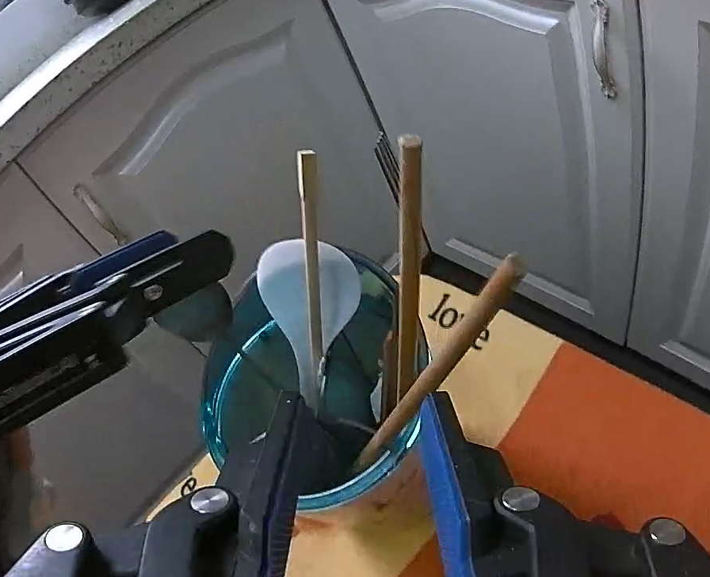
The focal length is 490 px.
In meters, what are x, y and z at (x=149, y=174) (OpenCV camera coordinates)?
(-0.264, -0.145, 0.578)

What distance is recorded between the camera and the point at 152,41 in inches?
19.62

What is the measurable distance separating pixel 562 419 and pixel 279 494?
0.25 metres

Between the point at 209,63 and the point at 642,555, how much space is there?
0.65 m

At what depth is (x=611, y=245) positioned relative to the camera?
1.953 feet

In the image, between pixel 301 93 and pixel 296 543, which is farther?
pixel 301 93

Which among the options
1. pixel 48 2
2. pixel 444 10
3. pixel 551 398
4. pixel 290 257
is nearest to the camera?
pixel 290 257

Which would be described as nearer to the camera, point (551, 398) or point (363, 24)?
point (551, 398)

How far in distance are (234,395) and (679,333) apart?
646mm

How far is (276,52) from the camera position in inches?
24.39

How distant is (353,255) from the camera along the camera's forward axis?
239 millimetres

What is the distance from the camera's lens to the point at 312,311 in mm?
245

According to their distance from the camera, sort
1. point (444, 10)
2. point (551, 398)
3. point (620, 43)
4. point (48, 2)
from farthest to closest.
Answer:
point (48, 2) → point (444, 10) → point (620, 43) → point (551, 398)

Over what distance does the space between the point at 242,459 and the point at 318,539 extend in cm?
24.2

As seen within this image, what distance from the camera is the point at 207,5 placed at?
1.712ft

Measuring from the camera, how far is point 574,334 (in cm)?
82.2

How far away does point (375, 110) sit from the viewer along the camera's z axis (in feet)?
2.57

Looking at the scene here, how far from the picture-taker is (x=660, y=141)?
41.8 cm

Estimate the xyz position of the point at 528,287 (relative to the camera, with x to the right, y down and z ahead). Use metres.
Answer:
(0.307, -0.002, 0.831)

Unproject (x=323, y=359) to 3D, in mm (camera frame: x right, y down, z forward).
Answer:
(-16, 37, 255)

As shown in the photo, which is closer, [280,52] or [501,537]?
[501,537]

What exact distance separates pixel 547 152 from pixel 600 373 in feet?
1.18

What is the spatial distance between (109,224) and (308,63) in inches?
14.27
